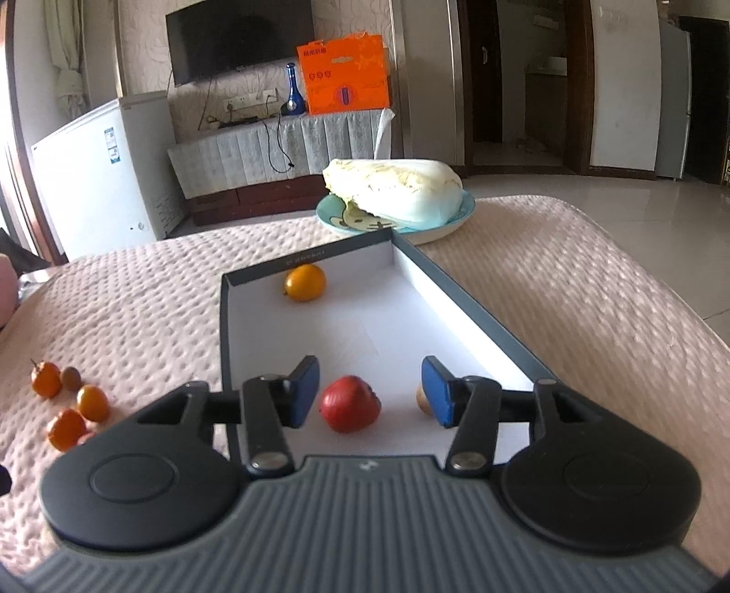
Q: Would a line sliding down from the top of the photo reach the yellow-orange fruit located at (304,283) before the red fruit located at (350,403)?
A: yes
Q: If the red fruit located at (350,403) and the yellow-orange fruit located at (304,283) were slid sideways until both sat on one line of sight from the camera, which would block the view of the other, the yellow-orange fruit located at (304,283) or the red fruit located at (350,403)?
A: the red fruit
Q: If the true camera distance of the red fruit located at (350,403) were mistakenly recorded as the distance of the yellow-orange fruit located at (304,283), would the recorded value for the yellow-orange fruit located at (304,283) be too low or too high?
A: too low
